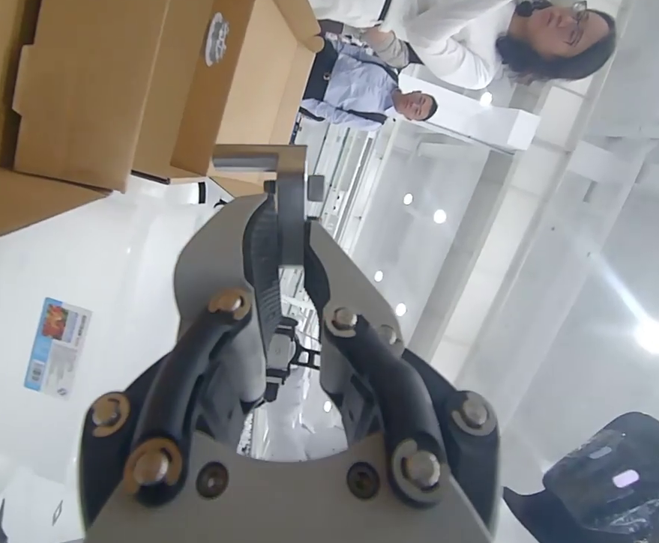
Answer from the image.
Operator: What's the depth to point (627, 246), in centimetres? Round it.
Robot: 294 cm, roughly.
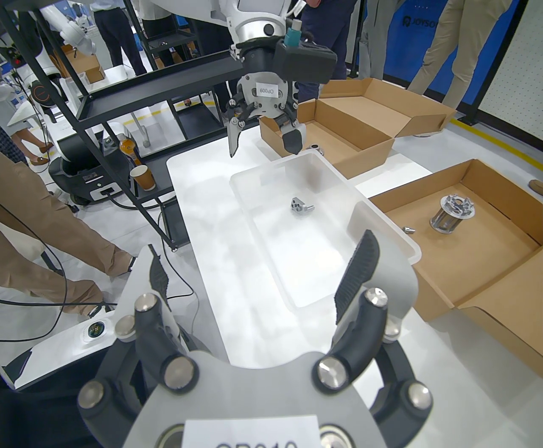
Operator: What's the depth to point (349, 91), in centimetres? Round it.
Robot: 69 cm, roughly.
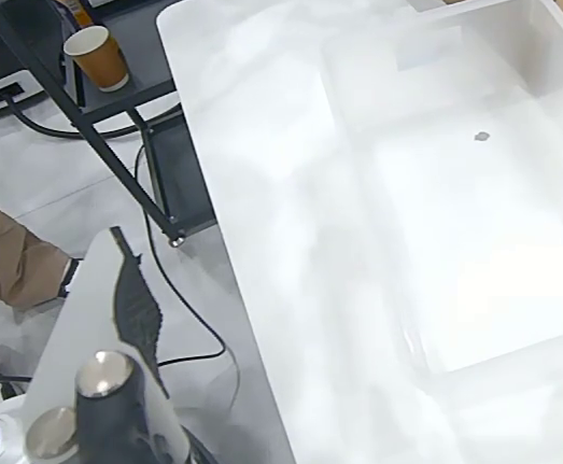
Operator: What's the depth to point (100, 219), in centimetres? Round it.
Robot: 145 cm, roughly.
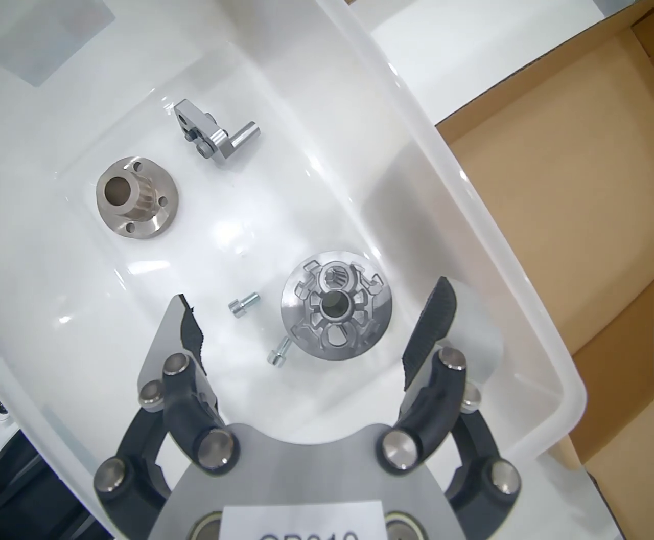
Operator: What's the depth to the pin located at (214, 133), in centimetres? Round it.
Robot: 15 cm, roughly.
